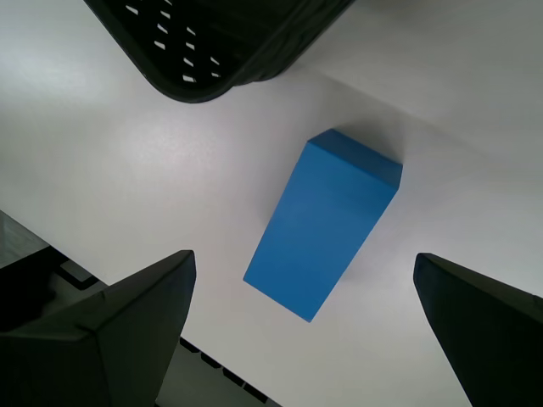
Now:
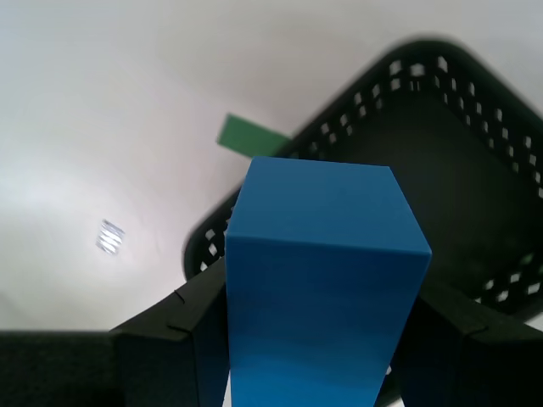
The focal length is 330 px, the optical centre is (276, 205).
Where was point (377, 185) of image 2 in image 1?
moved
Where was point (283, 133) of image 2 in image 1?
out of view
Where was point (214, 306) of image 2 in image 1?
on the gripper
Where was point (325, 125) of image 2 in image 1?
out of view
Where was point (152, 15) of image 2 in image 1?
out of view
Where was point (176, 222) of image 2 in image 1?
out of view
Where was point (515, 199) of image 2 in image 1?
out of view
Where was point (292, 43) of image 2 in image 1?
out of view
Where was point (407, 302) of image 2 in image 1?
on the gripper
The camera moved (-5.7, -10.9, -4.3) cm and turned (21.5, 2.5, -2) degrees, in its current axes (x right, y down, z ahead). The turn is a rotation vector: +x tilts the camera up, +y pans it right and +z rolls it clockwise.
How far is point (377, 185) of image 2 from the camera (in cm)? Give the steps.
Match in image 1: it moved, so can't triangulate
Depth by eye ≈ 8.9 cm
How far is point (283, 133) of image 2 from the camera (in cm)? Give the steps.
Match in image 1: out of view, so can't triangulate
Depth by eye ≈ 23.6 cm
